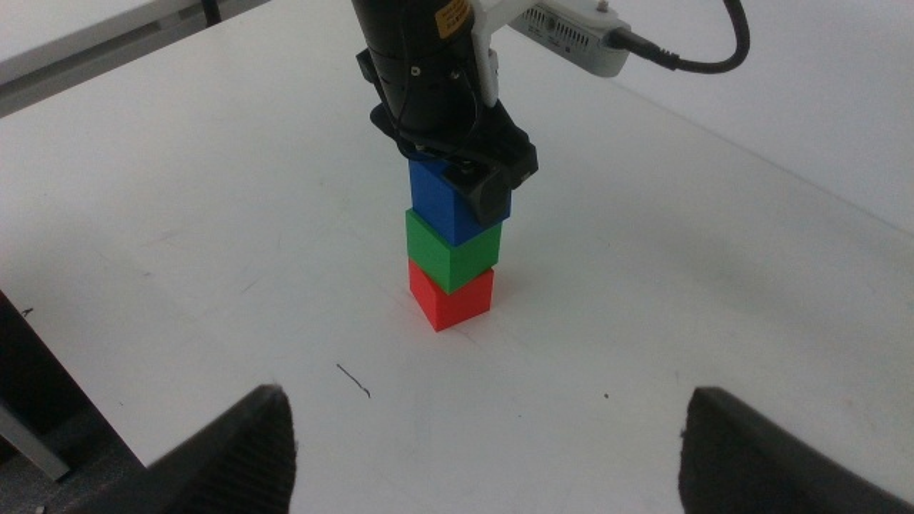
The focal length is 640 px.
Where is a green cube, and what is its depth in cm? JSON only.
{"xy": [449, 263], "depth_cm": 44.1}
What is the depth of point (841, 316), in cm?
55.1
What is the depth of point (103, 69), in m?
0.785
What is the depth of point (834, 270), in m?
0.585
